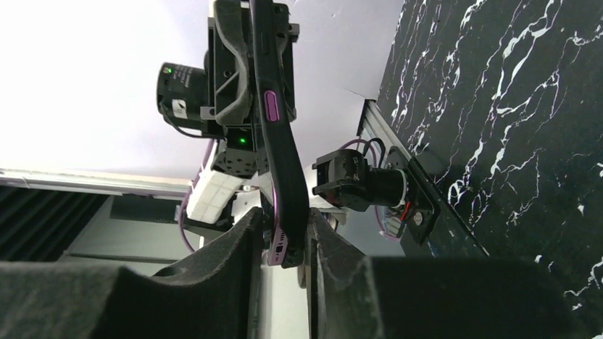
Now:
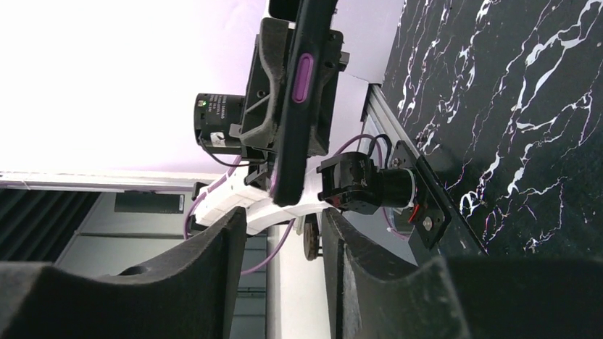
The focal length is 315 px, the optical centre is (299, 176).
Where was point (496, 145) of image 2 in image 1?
[480, 133]
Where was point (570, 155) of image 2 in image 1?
[543, 128]
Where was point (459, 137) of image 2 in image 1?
[447, 132]
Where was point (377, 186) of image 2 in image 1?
[369, 183]
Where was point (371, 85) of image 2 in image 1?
[367, 100]
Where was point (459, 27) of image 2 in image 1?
[446, 36]
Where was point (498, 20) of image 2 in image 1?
[479, 24]
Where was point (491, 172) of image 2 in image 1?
[475, 158]
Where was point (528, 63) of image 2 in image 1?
[505, 55]
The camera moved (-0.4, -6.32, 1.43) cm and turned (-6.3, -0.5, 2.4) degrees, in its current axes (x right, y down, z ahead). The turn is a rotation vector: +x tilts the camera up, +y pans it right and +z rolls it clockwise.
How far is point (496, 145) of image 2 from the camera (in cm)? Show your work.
Match in image 1: (480, 133)
Lens distortion: small
With the camera's turn undone = (480, 133) rotated by (6.3, 0.5, -2.4) degrees = (485, 89)
Disparity in y = 89 − 145 = -56 px
Pixels from centre = 89 − 176 = -87 px
Depth = (focal length × move down − pixels from centre × move ahead) / disparity = (315 × (-6.32) − (-87) × 1.43) / (-56) = (-1990.8 − (-124.41)) / (-56) = -1866.39 / (-56) = 33.3 cm
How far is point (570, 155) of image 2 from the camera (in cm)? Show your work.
Match in image 1: (543, 128)
Lens distortion: small
With the camera's turn undone = (543, 128) rotated by (6.3, 0.5, -2.4) degrees = (551, 81)
Disparity in y = 81 − 155 = -74 px
Pixels from centre = 81 − 176 = -95 px
Depth = (focal length × move down − pixels from centre × move ahead) / disparity = (315 × (-6.32) − (-95) × 1.43) / (-74) = (-1990.8 − (-135.85)) / (-74) = -1854.95 / (-74) = 25.1 cm
